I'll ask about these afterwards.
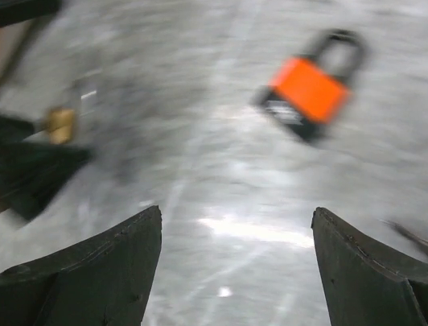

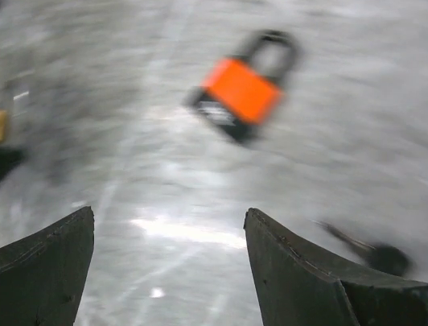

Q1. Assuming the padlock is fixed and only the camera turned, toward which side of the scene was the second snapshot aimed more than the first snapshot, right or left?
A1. right

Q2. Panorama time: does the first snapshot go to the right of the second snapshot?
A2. no

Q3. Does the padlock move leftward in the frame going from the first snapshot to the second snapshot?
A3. yes

